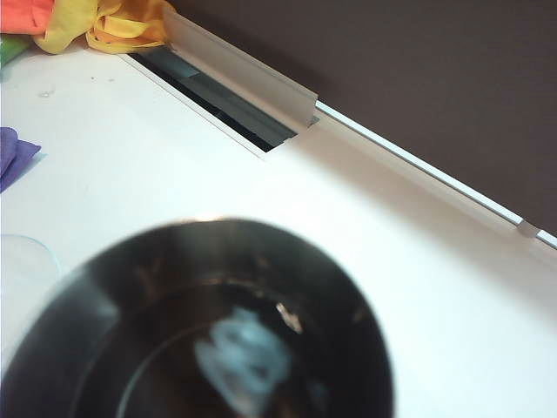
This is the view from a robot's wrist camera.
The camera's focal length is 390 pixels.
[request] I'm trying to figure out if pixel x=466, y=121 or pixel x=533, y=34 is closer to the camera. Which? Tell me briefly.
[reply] Pixel x=466, y=121 and pixel x=533, y=34 differ in depth, and the closer of them is pixel x=533, y=34.
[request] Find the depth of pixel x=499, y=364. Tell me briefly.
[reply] The camera sees pixel x=499, y=364 at a depth of 37.2 cm.
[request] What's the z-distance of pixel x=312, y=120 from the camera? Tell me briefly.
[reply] The estimated depth of pixel x=312, y=120 from the camera is 60.9 cm.
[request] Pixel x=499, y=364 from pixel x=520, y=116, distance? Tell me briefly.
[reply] The real-world distance between pixel x=499, y=364 and pixel x=520, y=116 is approximately 24.9 cm.
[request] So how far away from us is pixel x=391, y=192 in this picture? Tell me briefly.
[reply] Pixel x=391, y=192 sits 51.8 cm from the camera.
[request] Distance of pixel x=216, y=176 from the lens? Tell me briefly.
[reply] The estimated depth of pixel x=216, y=176 from the camera is 51.0 cm.
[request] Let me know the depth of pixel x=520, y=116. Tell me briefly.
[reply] In camera coordinates, pixel x=520, y=116 has a depth of 41.3 cm.
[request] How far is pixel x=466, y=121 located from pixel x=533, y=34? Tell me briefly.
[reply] The distance from pixel x=466, y=121 to pixel x=533, y=34 is 11.2 cm.
